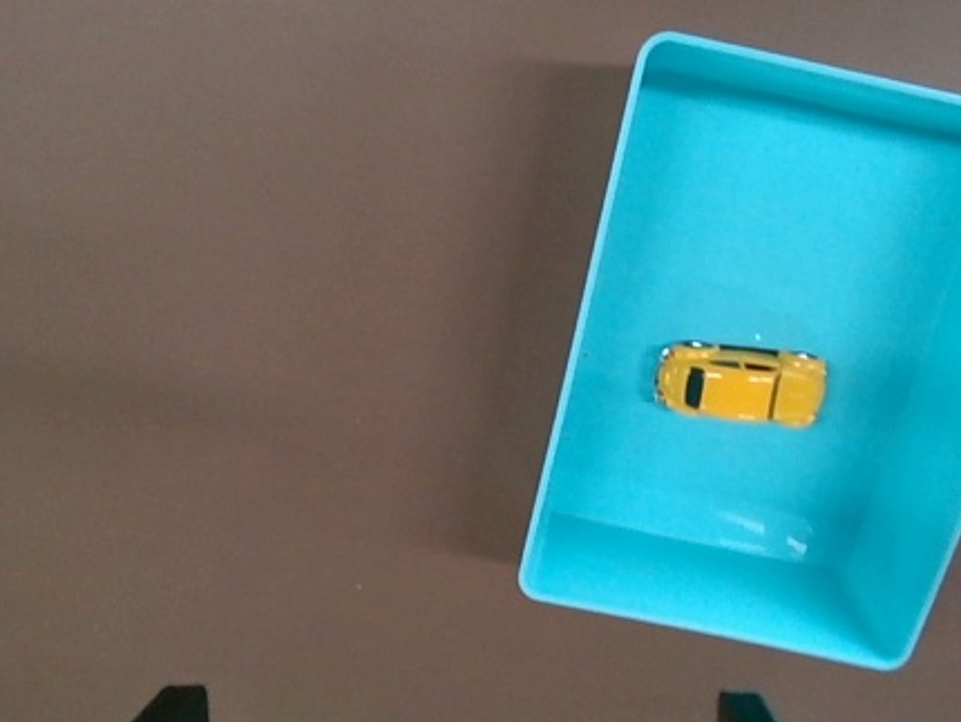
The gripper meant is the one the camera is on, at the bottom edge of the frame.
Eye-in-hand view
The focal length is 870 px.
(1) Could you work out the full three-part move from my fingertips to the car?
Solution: right: 145 millimeters, up: 24 millimeters, forward: 372 millimeters
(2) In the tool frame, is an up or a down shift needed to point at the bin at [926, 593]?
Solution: down
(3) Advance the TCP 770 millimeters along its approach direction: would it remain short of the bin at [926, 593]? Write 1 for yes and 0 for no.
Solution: 0
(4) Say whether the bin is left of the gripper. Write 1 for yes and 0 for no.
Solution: 0
